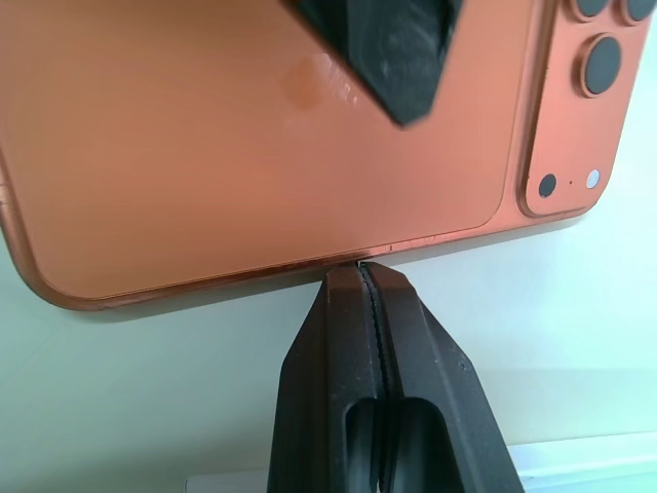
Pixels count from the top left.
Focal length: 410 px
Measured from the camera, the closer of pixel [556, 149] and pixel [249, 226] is pixel [249, 226].
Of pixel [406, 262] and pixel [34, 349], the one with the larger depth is pixel [406, 262].
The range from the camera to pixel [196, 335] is 3in.
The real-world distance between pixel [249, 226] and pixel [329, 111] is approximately 1in.
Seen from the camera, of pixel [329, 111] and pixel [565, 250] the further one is pixel [565, 250].
